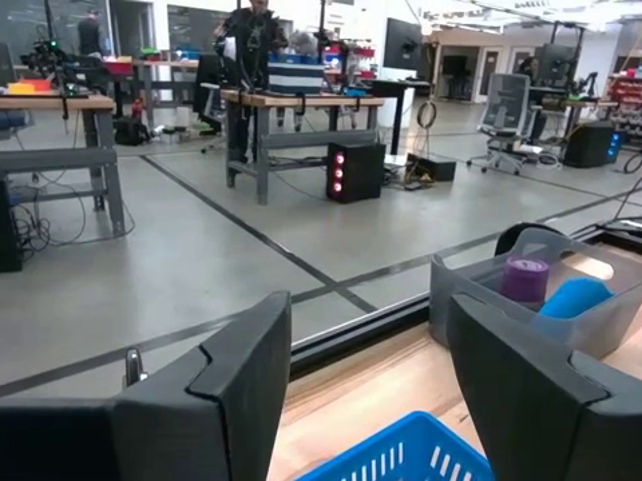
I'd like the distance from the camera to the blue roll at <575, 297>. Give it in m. Approx. 0.371 m.
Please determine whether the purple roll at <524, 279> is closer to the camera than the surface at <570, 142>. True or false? True.
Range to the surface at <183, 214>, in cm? Approx. 330.1 cm.
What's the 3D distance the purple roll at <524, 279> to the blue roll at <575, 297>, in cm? Approx. 8.3 cm.
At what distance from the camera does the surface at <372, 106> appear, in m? Approx. 3.566 m.
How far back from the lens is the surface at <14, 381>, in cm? Approx. 156.3 cm.
